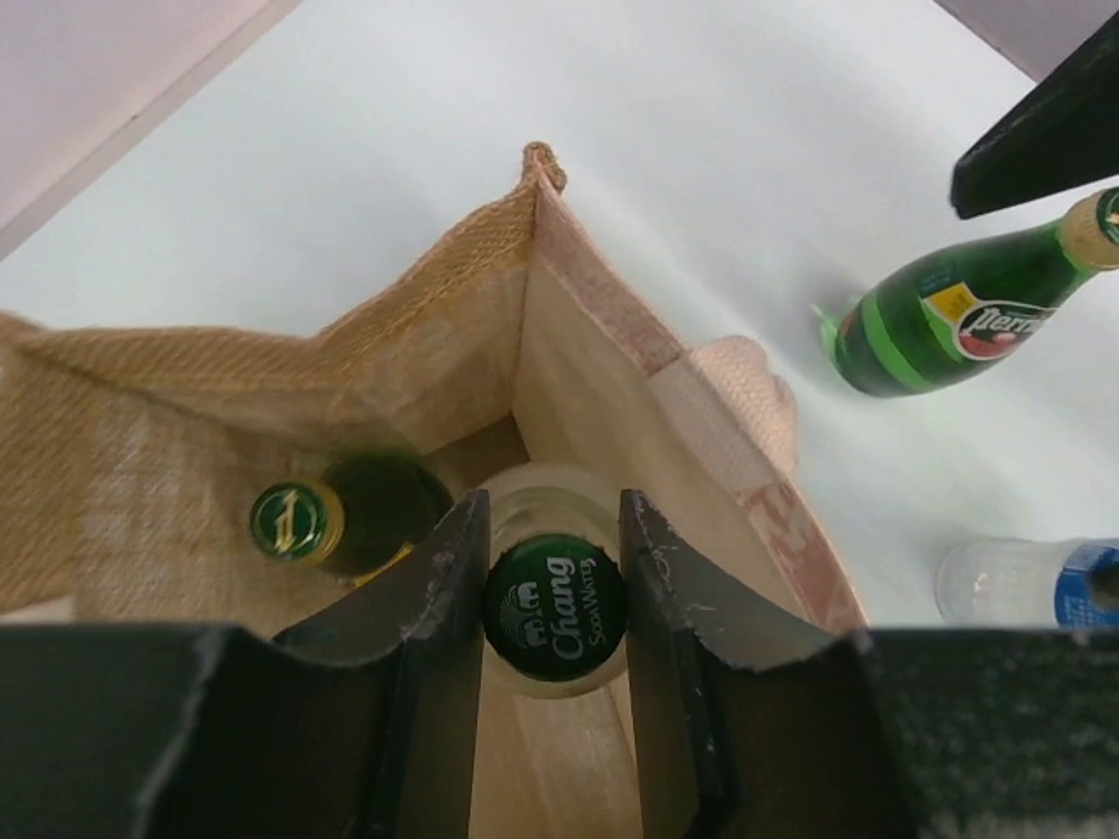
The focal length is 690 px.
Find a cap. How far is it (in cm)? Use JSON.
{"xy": [553, 598], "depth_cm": 12.3}
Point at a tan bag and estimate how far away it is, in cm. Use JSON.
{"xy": [142, 455], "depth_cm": 19.1}
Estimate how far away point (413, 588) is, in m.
0.09
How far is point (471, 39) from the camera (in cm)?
45.1
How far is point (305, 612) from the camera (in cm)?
29.0
